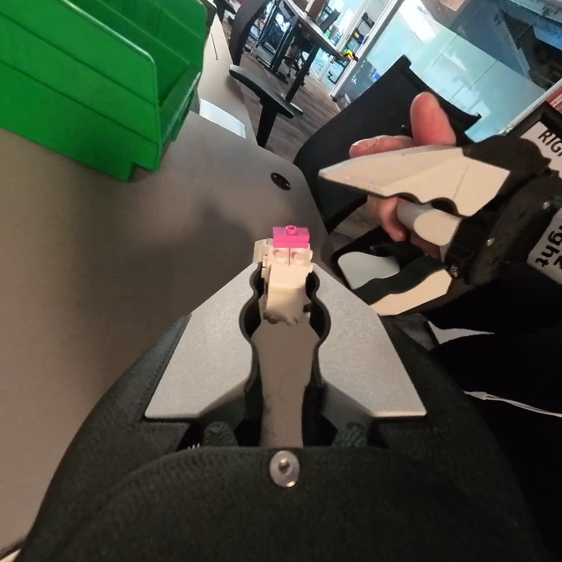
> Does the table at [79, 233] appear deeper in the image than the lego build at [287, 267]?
Yes
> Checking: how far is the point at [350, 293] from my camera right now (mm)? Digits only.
107
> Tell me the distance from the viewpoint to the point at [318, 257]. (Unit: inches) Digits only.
13.1
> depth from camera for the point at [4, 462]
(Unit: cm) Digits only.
10.8
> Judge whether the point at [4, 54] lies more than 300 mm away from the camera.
No
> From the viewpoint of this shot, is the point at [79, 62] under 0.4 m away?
Yes
